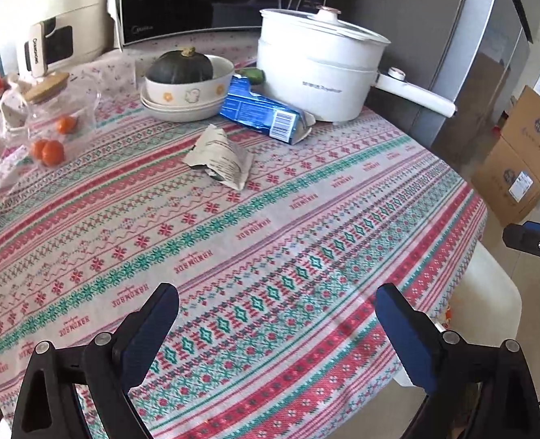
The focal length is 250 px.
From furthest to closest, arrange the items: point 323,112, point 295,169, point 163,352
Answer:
point 323,112 → point 295,169 → point 163,352

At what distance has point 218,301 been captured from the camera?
0.674 ft

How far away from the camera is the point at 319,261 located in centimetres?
23.9

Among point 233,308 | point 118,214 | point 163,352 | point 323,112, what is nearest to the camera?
point 163,352

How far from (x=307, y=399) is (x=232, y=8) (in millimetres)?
611

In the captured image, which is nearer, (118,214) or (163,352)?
(163,352)

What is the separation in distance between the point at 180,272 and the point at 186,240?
0.035 meters

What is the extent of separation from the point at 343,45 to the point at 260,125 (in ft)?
0.572

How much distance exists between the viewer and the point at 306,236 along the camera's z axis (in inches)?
10.07

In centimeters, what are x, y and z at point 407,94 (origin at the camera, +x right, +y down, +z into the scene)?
(27.3, -24.9, 39.5)

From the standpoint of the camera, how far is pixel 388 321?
8.8cm

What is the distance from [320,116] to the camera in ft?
1.261

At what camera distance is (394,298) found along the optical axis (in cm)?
8.9

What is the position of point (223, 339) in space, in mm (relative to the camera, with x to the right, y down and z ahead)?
(-39, 99, 185)

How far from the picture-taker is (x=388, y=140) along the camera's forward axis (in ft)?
1.356

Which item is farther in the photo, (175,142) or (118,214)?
(175,142)

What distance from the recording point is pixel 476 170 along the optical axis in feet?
3.056

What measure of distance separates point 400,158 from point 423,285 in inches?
9.49

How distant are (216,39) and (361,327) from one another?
57.0 cm

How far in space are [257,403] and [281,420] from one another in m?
0.024

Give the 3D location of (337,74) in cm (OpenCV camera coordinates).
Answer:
(10.0, -21.9, 32.1)

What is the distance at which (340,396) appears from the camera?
0.523 ft

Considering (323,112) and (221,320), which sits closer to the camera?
(221,320)
